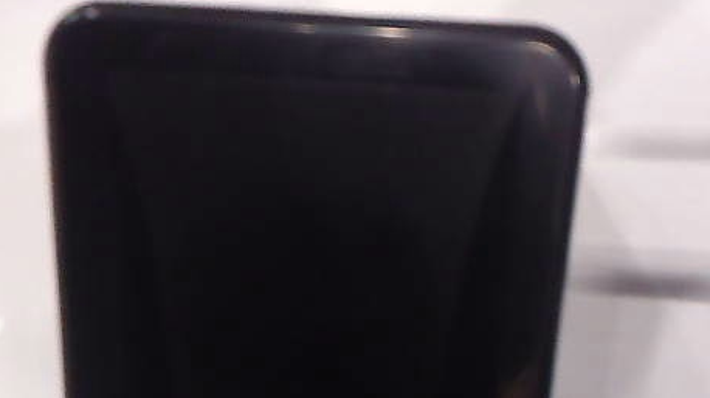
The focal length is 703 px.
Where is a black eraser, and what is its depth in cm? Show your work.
Position in the image: (310, 338)
Edge pixels: (62, 340), (555, 340)
Size in the image = 555 - 62 = 493 px
Real size ~ 5.2 cm
Depth = focal length * real size / size in the image = 703 * 5.2 / 493 = 7.4 cm
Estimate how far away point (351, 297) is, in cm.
7.5
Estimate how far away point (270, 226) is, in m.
0.072
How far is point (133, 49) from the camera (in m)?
0.069
